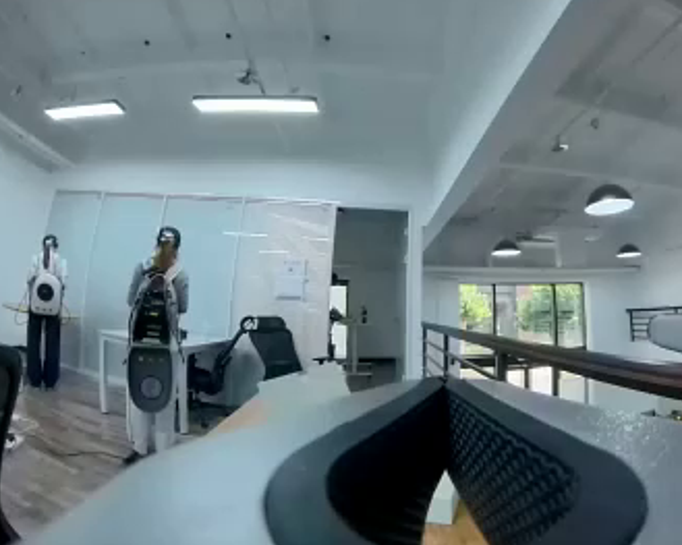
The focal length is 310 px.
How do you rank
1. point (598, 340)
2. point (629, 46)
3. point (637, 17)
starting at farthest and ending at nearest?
1. point (598, 340)
2. point (629, 46)
3. point (637, 17)

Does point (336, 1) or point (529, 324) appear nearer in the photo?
point (336, 1)

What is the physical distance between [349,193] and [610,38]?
3.287 m

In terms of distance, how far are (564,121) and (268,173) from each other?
12.297 ft

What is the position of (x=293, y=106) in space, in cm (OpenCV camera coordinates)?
(-47.8, -141.5, 256.1)

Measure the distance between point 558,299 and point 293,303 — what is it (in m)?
5.790

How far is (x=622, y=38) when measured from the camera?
1.534m

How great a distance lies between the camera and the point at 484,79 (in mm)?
1555

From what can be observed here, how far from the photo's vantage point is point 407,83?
292.9cm

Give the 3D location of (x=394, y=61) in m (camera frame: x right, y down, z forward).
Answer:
(0.429, -2.120, 2.679)

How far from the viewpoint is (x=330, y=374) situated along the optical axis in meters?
0.894

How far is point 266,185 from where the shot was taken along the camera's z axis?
12.417 feet

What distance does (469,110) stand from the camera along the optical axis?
187.6 cm

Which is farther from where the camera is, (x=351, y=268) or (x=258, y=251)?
(x=351, y=268)

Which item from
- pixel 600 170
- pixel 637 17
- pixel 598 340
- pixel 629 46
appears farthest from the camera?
pixel 598 340

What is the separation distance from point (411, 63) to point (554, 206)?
436.5 centimetres

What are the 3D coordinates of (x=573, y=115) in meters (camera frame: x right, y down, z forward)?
(2.670, -1.872, 2.672)

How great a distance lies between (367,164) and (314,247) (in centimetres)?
119.8

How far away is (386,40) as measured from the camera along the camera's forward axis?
2514 mm

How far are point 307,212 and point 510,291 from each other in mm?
4796

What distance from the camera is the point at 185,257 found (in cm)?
375.2

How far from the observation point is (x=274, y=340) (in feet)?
10.826

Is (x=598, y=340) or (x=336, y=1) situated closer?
(x=336, y=1)
